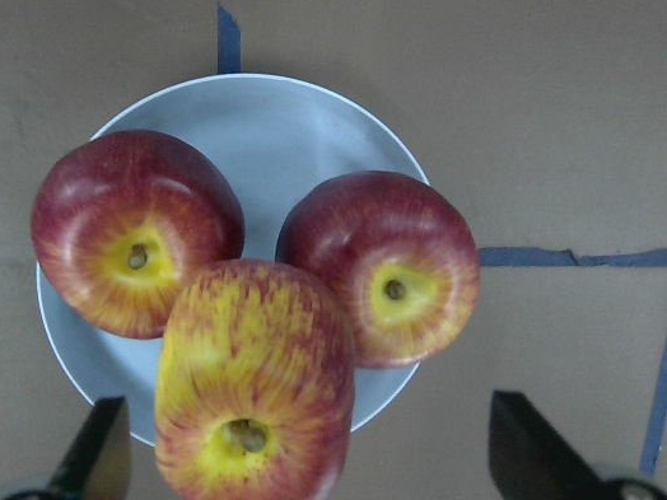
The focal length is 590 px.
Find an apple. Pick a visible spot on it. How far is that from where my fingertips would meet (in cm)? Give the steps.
Where the fingertips would meet: at (307, 411), depth ≈ 16.0 cm
Apple: at (134, 210), depth ≈ 19.9 cm
Ahead = object depth - fingertip depth = 19.9 - 16.0 = 3.9 cm
Right of the fingertips ≈ -5.6 cm
Down from the fingertips ≈ -5.3 cm
Total distance = √(ahead² + right² + down²) = √(3.9² + (-5.6)² + (-5.3)²) = 8.6 cm
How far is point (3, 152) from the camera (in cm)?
25.9
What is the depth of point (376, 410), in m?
0.268
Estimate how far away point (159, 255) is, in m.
0.204
